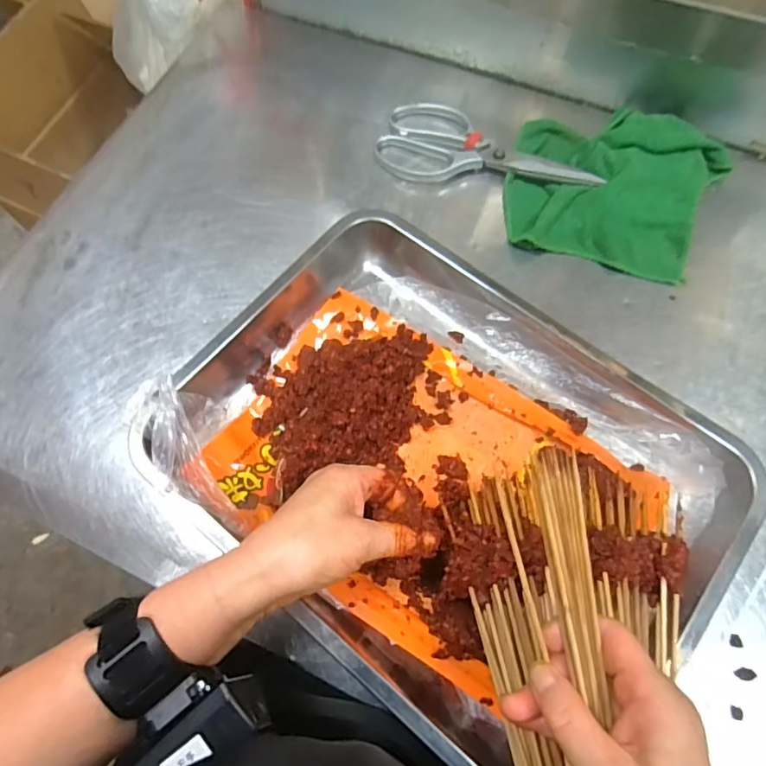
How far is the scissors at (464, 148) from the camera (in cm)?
52.1
